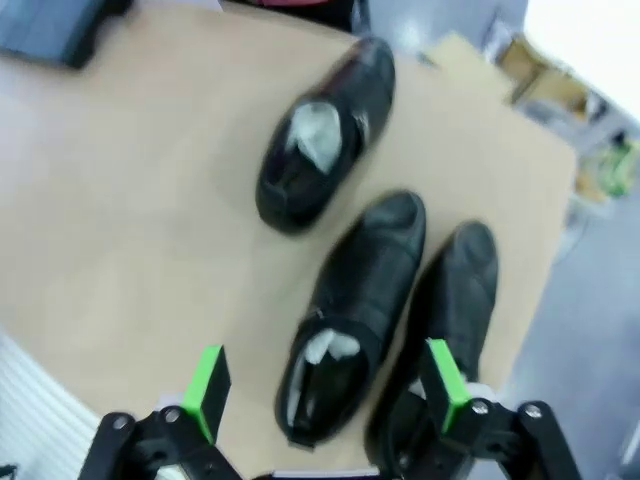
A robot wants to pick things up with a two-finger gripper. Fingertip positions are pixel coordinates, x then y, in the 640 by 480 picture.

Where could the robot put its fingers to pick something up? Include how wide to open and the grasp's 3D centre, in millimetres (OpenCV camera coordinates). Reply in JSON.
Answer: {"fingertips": [[305, 303], [390, 359]], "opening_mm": 90, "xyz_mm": [24, 73, 308]}

